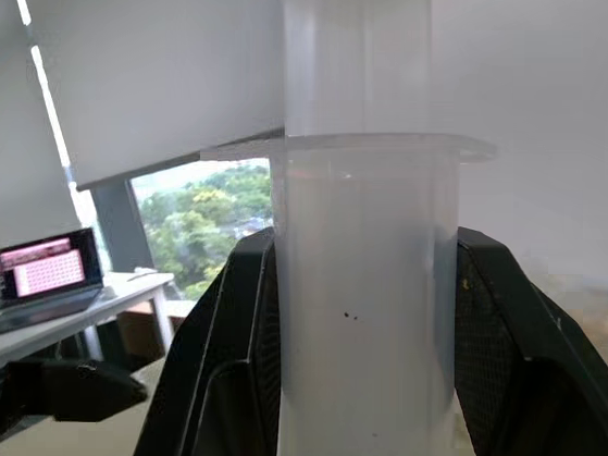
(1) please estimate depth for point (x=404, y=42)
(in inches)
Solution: about 3.3 inches
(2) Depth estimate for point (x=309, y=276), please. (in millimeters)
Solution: about 81 millimeters
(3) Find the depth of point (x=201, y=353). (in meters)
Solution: about 0.062 meters
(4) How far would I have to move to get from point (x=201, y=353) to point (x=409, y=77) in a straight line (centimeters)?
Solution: about 6.4 centimeters
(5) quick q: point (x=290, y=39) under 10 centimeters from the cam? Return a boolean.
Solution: true
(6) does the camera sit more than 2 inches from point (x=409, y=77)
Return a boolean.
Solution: true
